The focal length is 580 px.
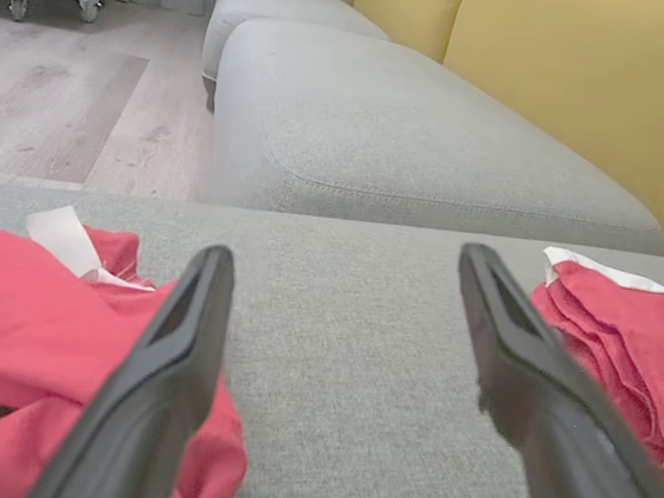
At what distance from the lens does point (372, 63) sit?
1.114 meters

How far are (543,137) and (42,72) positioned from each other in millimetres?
1527

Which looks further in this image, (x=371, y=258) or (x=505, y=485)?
(x=371, y=258)

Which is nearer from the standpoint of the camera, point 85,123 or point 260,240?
point 260,240

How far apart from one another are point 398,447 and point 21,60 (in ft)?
6.557

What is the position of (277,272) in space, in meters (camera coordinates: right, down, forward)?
(-0.032, 0.014, 0.348)

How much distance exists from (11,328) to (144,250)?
0.547 feet

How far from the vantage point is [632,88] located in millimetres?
907

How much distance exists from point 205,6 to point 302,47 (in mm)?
2475

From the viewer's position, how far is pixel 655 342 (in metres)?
0.277

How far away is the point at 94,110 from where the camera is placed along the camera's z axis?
1574 mm

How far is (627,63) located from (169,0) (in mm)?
2940

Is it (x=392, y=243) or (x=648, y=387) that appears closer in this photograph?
(x=648, y=387)

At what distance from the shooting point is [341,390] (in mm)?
267

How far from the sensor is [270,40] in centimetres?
117.7

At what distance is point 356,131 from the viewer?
2.347 feet

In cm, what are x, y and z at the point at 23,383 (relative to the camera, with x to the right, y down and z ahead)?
(-8.3, 3.6, 15.8)

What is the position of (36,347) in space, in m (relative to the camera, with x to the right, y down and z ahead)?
(-0.085, 0.028, 0.167)

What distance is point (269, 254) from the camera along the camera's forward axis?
36.5cm

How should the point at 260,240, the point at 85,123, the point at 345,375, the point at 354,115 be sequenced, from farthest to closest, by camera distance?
the point at 85,123
the point at 354,115
the point at 260,240
the point at 345,375

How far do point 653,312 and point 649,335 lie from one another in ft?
0.118

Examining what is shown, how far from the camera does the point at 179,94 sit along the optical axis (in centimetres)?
186.7

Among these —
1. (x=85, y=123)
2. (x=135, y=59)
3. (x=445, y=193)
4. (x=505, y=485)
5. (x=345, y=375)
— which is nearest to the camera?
(x=505, y=485)
